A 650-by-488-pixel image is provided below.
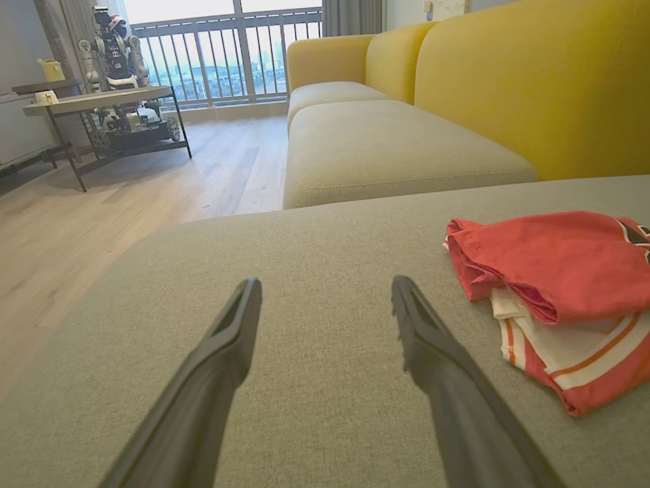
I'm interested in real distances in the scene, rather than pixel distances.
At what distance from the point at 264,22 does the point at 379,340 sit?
4079 mm

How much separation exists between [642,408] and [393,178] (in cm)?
55.6

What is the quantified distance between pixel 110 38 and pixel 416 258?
9.817 feet

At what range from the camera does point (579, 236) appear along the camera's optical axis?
27.9cm

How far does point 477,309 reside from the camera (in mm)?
271

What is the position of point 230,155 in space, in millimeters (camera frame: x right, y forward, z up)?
(-648, 2296, 606)

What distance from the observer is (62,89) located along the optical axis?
2.422m

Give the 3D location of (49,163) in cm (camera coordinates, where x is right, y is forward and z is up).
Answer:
(-208.8, 245.5, 61.0)

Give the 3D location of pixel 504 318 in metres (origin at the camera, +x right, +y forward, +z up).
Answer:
(0.137, 0.249, -0.057)

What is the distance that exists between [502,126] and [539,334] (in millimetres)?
840

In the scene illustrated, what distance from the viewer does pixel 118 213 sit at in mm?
1524

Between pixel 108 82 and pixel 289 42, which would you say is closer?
pixel 108 82

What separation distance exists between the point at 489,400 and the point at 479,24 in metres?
1.293

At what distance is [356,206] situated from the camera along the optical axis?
0.495 meters

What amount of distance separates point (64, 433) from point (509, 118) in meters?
1.042

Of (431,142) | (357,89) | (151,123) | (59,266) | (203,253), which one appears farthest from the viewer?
(151,123)

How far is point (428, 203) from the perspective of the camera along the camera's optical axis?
471 mm

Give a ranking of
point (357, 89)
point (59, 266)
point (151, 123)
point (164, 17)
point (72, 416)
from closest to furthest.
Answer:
1. point (72, 416)
2. point (59, 266)
3. point (357, 89)
4. point (151, 123)
5. point (164, 17)

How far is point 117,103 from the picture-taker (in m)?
1.771

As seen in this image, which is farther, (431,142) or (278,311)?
(431,142)

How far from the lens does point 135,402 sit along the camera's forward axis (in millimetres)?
226

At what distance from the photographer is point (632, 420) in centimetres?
19.1

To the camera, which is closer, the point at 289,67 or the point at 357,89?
the point at 357,89
